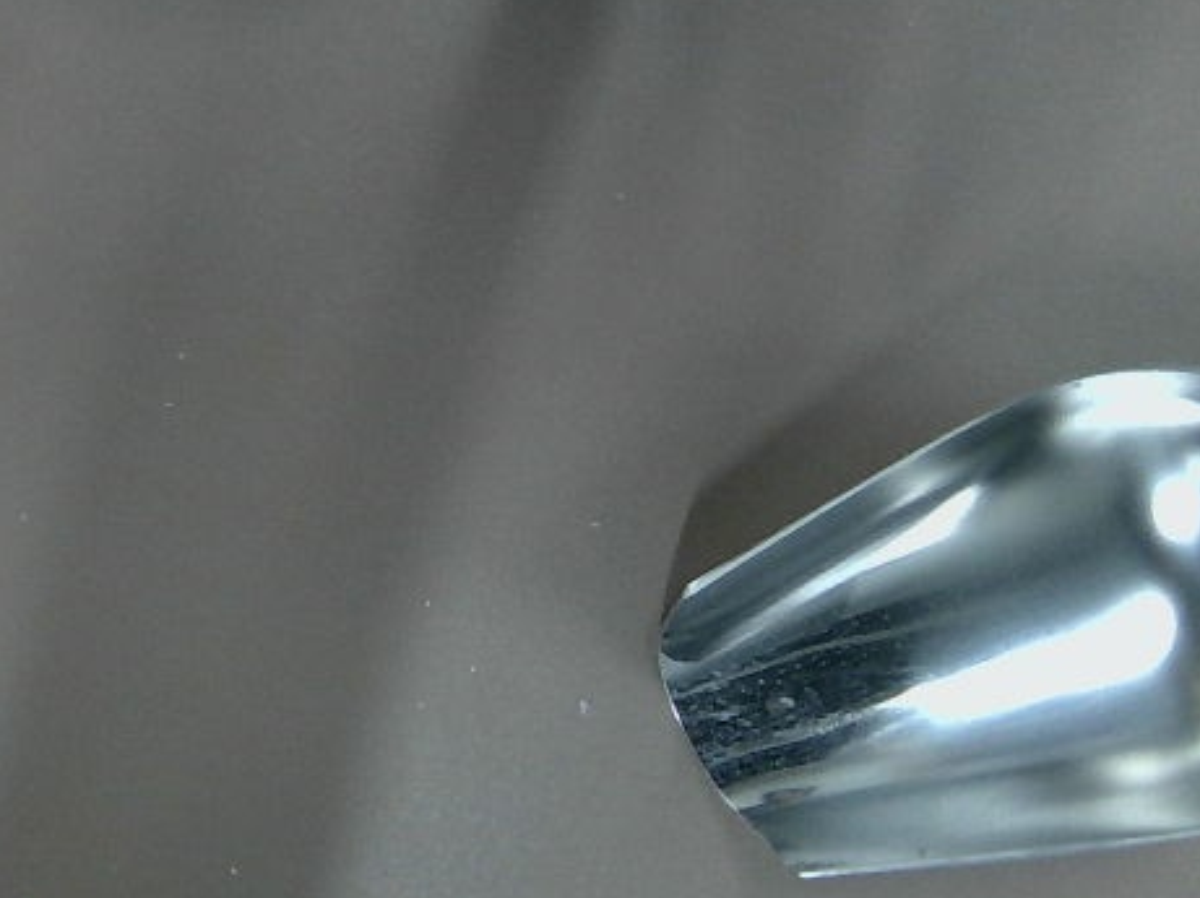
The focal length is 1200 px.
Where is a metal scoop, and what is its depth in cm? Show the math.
Location: (1016, 612)
Endpoints: (970, 423), (1013, 856)
Span in pixels = √((1013 − 970)² + (856 − 423)²) = 435 px
Actual span ≈ 9.5 cm
Distance from the camera = focal length × actual span / span in pixels = 1200 × 9.5 / 435 = 26.2 cm
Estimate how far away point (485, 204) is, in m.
0.280
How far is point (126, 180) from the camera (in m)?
0.284
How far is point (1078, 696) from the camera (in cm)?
26.1
